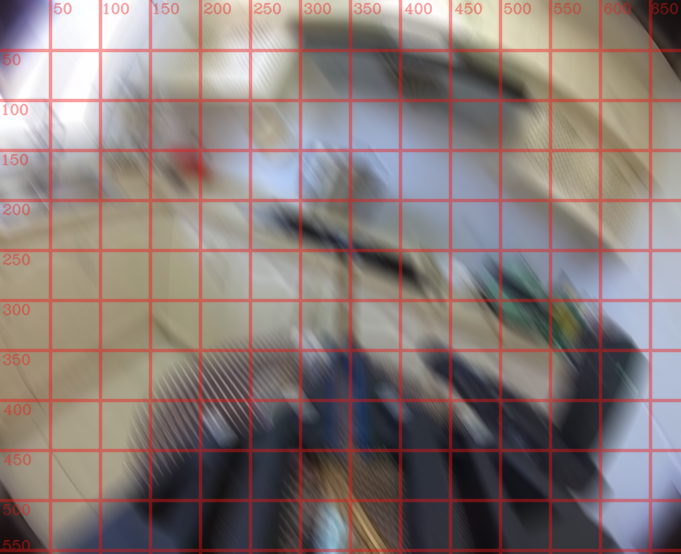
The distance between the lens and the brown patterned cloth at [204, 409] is 28.8 centimetres.
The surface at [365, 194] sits 93.6 centimetres from the camera.
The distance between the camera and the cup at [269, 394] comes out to 24.2 centimetres.
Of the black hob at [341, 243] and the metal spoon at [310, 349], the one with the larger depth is the black hob.
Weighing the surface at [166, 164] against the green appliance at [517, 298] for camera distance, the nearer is the green appliance at [517, 298].
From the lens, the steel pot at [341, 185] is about 89.1 centimetres away.
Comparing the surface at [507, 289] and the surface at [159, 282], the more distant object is the surface at [159, 282].
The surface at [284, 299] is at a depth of 85.8 centimetres.
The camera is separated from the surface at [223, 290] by 92.1 centimetres.
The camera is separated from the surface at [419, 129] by 103.1 centimetres.
